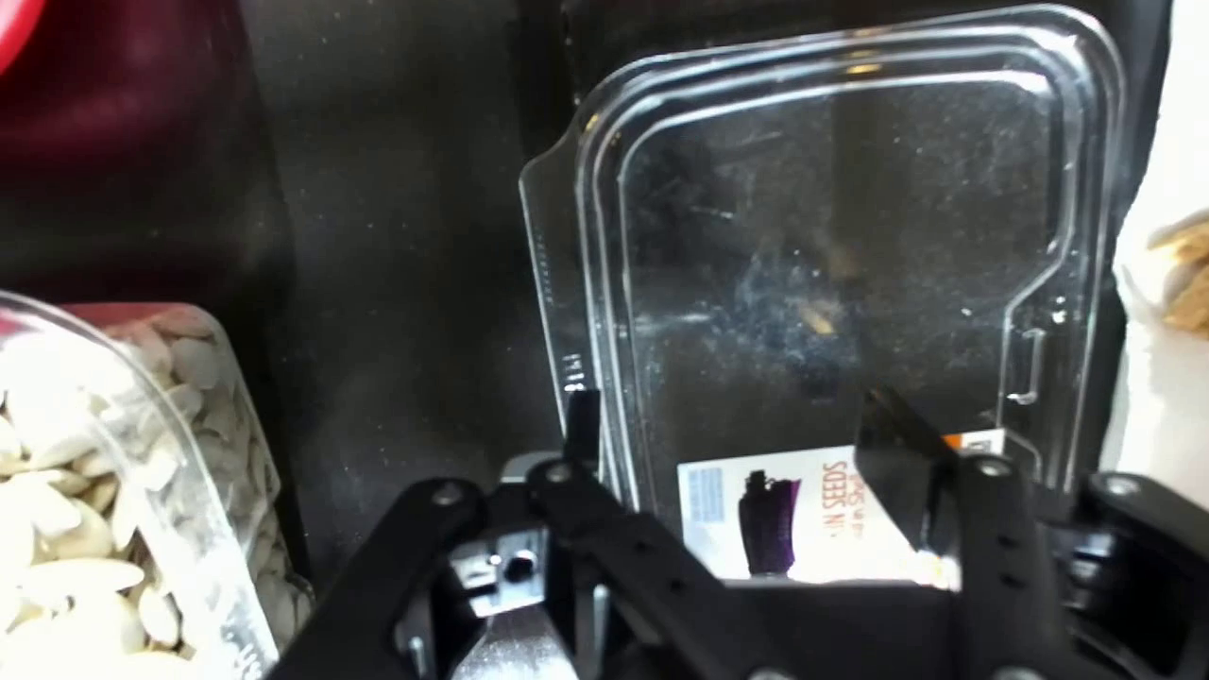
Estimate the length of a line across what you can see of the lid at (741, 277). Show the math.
Real size ~ 14.1 cm
Edge pixels: (542, 298), (1102, 240)
Size in the image = sqrt((1102 - 542)**2 + (298 - 240)**2) = 563 px
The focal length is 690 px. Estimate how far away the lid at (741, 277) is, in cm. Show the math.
Distance from the camera = focal length * real size / size in the image = 690 * 14.1 / 563 = 17.3 cm
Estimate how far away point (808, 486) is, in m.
0.198
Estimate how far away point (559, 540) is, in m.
0.109
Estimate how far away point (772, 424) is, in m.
0.190
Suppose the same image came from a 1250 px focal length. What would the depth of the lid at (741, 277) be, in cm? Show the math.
Distance from the camera = focal length * real size / size in the image = 1250 * 14.1 / 563 = 31.3 cm
